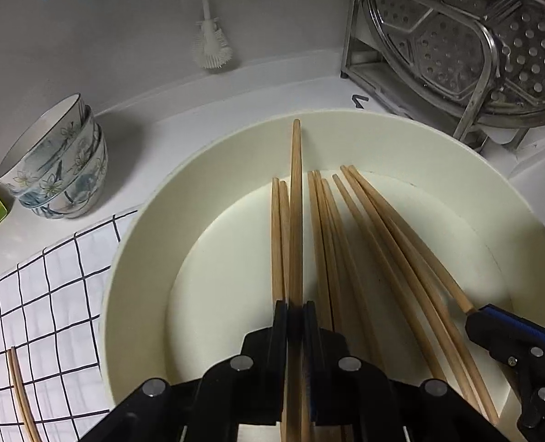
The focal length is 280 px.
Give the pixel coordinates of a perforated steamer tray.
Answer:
[505,19]

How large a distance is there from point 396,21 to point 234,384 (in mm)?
363

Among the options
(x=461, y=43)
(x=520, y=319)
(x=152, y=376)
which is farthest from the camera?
(x=461, y=43)

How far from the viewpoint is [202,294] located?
178 mm

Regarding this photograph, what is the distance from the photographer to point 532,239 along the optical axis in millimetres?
140

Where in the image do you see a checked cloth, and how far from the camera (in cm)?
(56, 298), 19.7 cm

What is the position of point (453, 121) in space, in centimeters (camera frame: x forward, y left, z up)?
(27.1, -21.5, 12.5)

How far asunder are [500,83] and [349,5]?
0.749 feet

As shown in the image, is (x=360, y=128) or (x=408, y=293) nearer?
(x=408, y=293)

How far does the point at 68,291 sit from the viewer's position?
20.0 centimetres

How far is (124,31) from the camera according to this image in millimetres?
226

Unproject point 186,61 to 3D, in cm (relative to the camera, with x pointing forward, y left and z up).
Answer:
(29.3, 10.7, 19.6)

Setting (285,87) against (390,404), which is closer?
(390,404)

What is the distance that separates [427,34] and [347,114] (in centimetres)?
16.5

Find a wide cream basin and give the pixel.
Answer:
[537, 252]

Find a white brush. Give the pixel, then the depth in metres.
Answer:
(212, 46), 0.274 metres

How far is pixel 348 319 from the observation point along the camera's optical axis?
0.528 feet

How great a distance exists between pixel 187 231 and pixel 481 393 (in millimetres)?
221

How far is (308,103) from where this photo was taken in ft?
1.099

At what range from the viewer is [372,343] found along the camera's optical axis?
150 millimetres

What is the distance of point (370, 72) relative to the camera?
34.8 centimetres
